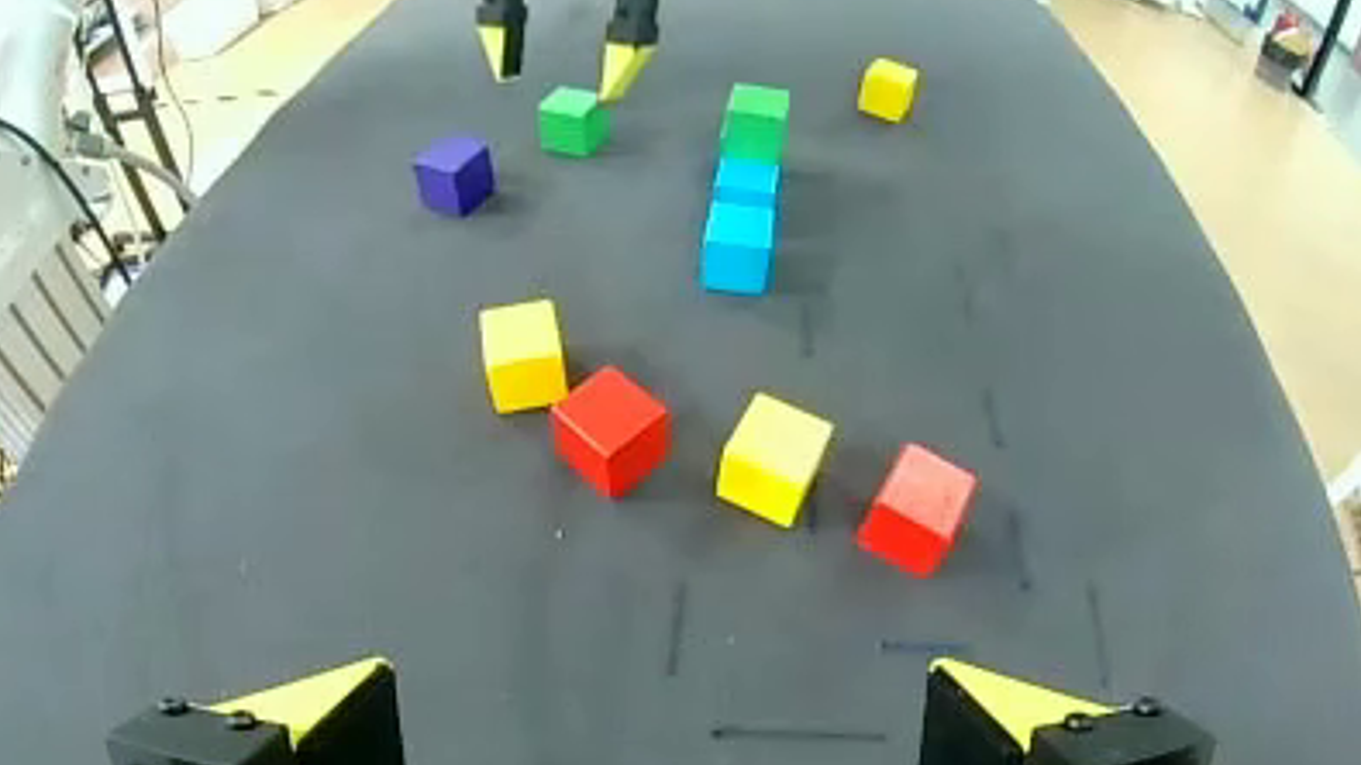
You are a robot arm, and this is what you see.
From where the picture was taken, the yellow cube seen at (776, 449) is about 247 mm away.
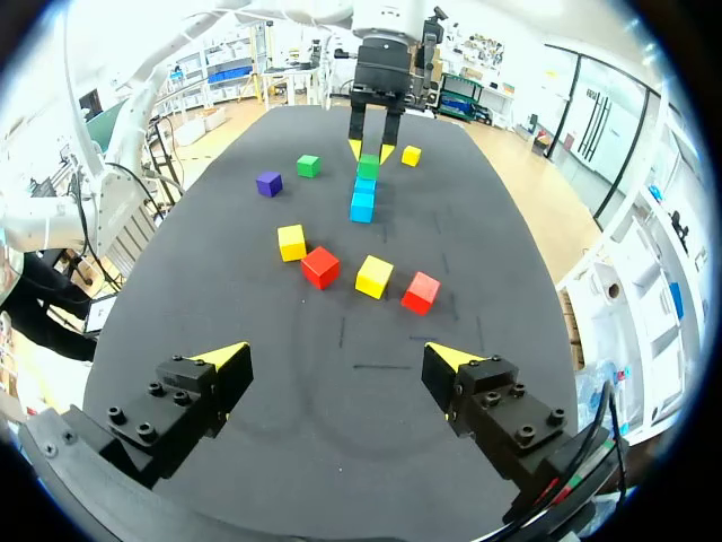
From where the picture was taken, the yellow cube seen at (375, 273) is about 247 mm away.
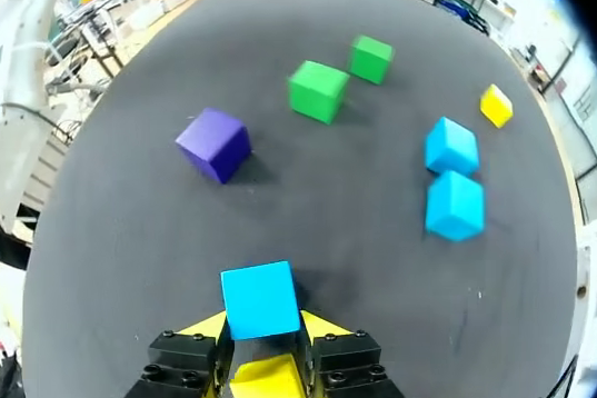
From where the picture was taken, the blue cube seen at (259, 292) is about 92 mm away.
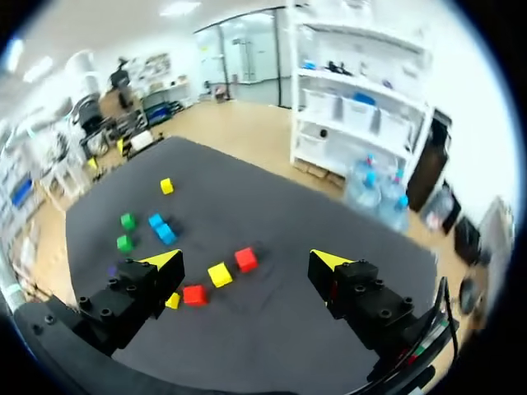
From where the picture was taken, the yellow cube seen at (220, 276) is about 267 mm away.
